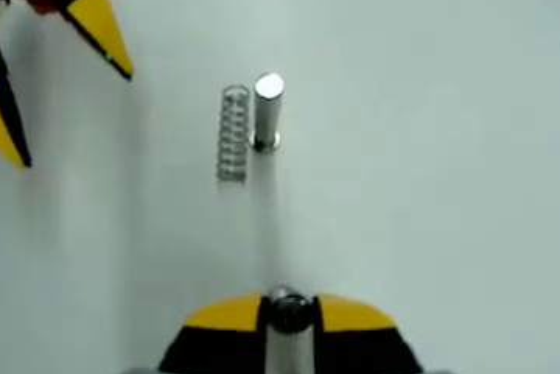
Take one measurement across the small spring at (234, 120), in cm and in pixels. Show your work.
Real size: about 5.3 cm
Edge pixels: (231, 181), (236, 86)
Size in the image = sqrt((236 - 231)^2 + (181 - 86)^2) = 95 px
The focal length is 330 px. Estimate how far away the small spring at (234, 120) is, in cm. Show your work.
Distance = focal length * real size / size in the image = 330 * 5.3 / 95 = 18.4 cm
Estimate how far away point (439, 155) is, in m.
0.19
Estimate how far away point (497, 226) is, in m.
0.18
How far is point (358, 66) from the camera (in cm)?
21.1
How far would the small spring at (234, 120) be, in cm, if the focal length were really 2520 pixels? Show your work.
Distance = focal length * real size / size in the image = 2520 * 5.3 / 95 = 140.6 cm
